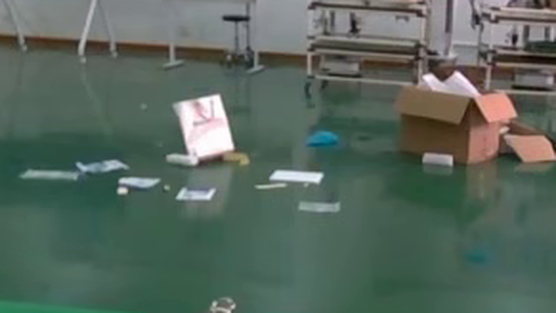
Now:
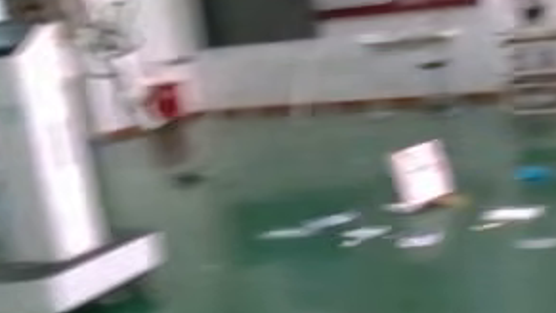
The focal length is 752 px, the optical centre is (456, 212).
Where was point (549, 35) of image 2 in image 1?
[358, 4]
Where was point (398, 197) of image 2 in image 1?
[182, 148]
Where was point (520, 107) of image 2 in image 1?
[322, 72]
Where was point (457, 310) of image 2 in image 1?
[228, 265]
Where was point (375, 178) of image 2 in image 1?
[159, 126]
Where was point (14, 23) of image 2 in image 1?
out of view
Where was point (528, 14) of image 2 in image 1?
out of view
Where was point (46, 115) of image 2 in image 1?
out of view
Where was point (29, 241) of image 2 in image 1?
out of view
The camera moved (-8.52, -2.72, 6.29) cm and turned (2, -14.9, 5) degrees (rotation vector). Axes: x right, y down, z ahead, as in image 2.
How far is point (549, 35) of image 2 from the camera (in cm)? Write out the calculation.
In image 1: (358, 4)
Lens distortion: small
Without the rotation = (358, 4) rotated by (-2, 14.9, -5) degrees = (538, 33)
Parallax in x = 538 − 549 = -11 px
Pixels from centre = 538 − 456 = 82 px
Depth = (focal length × move right − pixels from centre × move ahead) ÷ parallax = (752 × (-8.52) − 82 × 6.29) ÷ (-11) = (-6407.04 − 515.78) ÷ (-11) = -6922.82 ÷ (-11) = 629.3 cm
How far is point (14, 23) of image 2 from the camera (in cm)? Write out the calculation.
In image 1: out of view, so can't triangulate
Depth by eye ≈ 275.0 cm
